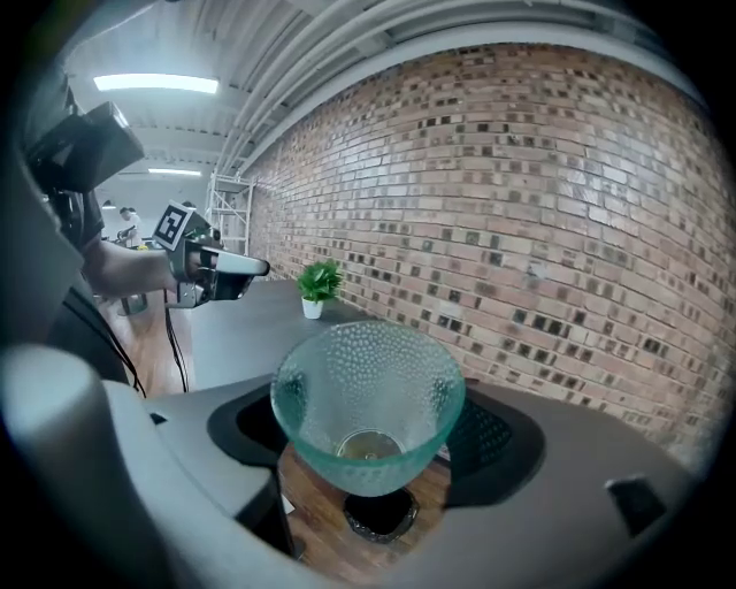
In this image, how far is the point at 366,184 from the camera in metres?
0.871

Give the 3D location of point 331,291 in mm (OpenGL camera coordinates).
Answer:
(-168, -7, -784)

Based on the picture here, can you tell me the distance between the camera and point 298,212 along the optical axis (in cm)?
132.5

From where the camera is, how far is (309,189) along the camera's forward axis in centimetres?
119.9

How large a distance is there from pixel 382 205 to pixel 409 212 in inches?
6.47

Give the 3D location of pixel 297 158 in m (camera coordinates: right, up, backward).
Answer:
(-0.650, 1.203, -1.297)

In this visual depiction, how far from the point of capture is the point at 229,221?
2.770 meters

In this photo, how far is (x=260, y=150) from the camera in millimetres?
1955

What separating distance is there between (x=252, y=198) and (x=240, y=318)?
2.413 meters

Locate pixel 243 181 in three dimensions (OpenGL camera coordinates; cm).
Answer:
(-183.8, 159.8, -197.5)

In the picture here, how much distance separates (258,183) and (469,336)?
294.8 centimetres

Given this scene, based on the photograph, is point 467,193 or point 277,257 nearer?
point 467,193

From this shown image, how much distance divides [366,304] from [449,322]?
1.490 feet

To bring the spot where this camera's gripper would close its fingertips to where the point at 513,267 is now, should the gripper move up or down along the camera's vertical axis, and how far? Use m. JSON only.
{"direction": "up", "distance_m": 0.134}

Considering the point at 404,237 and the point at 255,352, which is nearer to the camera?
the point at 255,352

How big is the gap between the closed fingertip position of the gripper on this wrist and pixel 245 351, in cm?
58.4

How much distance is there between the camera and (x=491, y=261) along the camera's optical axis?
0.560m

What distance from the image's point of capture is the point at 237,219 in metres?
2.656

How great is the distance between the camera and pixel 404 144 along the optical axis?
0.699 metres

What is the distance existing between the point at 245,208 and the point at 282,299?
2417mm

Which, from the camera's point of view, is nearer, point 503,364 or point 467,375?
point 503,364

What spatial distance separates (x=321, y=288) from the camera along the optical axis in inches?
28.52

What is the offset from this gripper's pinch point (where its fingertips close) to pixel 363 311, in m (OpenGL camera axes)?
(-0.019, -0.068, -0.880)

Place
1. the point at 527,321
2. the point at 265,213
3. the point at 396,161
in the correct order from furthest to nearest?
1. the point at 265,213
2. the point at 396,161
3. the point at 527,321

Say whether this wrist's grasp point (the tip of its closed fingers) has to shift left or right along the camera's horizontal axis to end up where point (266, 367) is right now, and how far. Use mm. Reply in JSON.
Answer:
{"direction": "left", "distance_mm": 302}

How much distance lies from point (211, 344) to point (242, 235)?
2803 millimetres

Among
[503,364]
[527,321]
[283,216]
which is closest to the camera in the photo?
[527,321]
